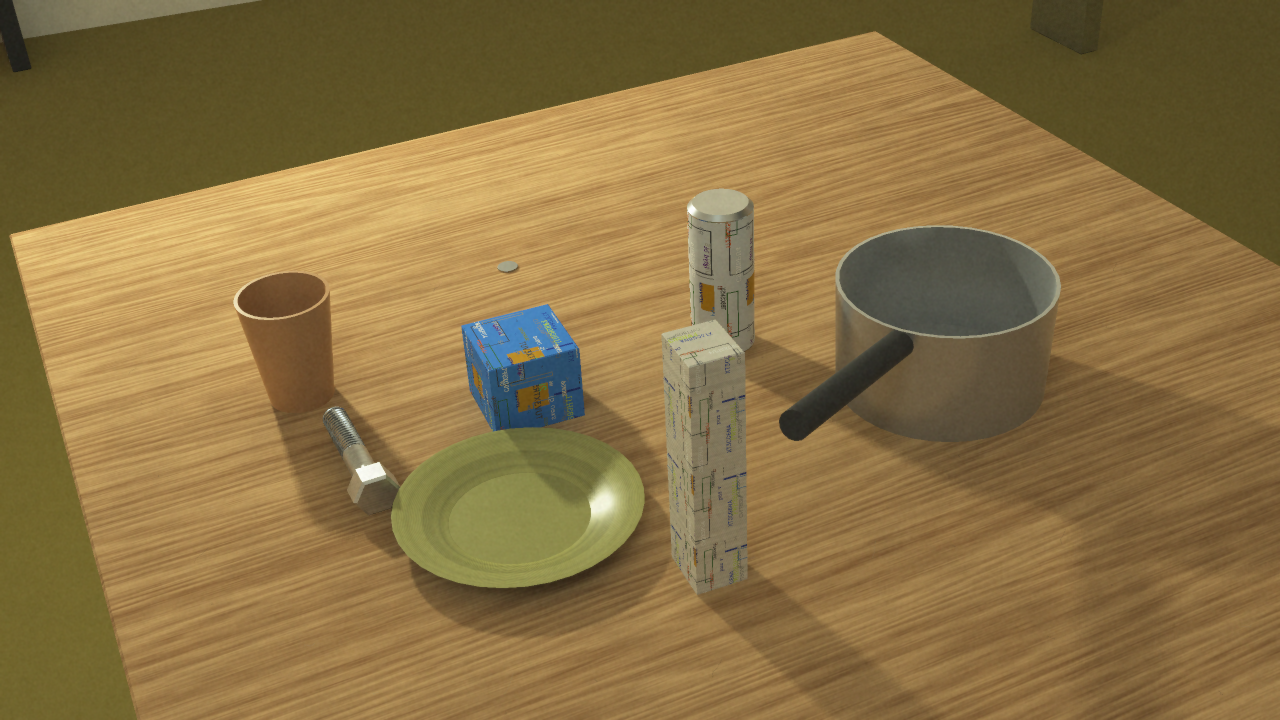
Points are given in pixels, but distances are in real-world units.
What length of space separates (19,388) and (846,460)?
6.852 feet

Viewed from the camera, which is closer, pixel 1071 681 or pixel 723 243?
pixel 1071 681

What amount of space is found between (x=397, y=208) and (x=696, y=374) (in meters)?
0.668

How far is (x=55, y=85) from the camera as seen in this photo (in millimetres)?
3977

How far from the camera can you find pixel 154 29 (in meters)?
4.284

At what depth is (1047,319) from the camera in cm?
112.7

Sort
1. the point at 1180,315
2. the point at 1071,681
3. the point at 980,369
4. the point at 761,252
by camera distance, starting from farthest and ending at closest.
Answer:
1. the point at 761,252
2. the point at 1180,315
3. the point at 980,369
4. the point at 1071,681

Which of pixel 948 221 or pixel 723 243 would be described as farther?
pixel 948 221

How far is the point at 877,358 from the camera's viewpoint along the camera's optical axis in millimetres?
1068

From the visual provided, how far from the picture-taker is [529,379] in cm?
116.5

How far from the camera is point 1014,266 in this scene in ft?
4.005

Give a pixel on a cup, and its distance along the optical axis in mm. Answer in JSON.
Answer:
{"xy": [291, 339], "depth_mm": 1178}

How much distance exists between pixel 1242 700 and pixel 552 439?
51.1 centimetres

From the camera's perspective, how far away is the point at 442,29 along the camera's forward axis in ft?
13.714

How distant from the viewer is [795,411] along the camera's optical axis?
38.64 inches

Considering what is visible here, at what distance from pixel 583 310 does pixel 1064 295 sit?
1.371ft

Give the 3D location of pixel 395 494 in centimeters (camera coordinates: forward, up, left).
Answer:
(111.1, -9.8, 17.8)

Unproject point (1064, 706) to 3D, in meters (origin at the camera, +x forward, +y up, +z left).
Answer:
(0.926, -0.211, -0.258)

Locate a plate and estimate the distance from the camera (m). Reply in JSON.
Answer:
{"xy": [517, 507], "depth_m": 1.105}
